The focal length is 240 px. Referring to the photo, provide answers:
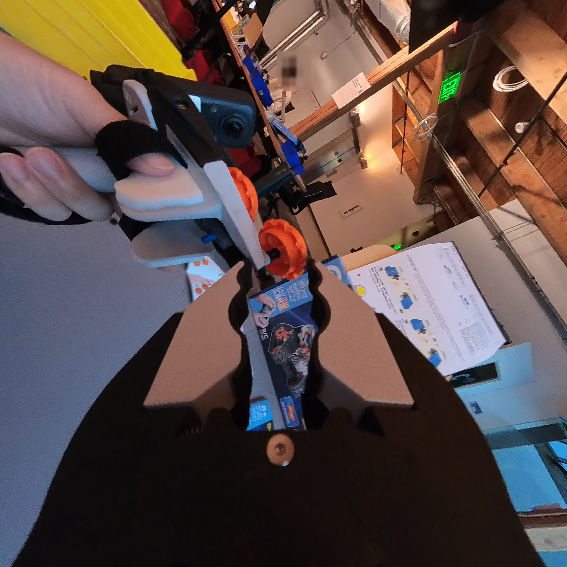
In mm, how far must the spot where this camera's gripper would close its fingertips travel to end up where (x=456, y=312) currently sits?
555

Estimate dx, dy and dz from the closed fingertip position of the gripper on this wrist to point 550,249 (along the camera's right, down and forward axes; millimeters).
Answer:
(4004, -503, 3415)

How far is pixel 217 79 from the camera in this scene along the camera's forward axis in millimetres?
2982

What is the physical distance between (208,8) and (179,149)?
456.4 cm

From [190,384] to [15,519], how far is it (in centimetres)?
21.5

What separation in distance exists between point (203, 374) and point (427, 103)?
6.298 metres

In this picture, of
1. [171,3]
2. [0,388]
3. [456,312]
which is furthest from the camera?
[171,3]

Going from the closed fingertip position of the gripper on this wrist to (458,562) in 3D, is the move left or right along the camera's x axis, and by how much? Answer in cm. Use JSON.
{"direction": "right", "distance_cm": 2.9}

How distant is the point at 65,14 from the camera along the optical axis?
29.0 centimetres

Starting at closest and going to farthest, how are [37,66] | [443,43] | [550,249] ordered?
[37,66]
[443,43]
[550,249]

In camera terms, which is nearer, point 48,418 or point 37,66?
point 37,66

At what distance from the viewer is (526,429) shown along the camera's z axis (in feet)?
11.052

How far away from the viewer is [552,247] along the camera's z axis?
11.664 feet

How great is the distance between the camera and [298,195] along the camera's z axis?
3206mm

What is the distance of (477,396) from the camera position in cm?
370.6

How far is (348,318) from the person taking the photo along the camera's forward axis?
0.297 ft

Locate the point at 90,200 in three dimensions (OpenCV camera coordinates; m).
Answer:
(-0.114, -0.049, 0.141)

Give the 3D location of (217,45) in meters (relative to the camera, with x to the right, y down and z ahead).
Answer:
(-0.837, -3.025, 3.029)

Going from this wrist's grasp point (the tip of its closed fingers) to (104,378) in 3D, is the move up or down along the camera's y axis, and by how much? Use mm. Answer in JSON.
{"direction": "down", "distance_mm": 106}

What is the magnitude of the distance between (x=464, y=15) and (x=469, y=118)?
1.591 m

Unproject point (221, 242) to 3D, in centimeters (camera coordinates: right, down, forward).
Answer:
(-4.1, -2.6, 15.5)

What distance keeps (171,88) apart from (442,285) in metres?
0.616

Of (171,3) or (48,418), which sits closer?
(48,418)

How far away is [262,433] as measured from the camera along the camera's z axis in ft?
0.173

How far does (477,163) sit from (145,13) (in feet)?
18.988

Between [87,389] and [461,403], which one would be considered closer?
[461,403]

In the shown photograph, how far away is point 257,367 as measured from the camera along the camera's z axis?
1.522 feet
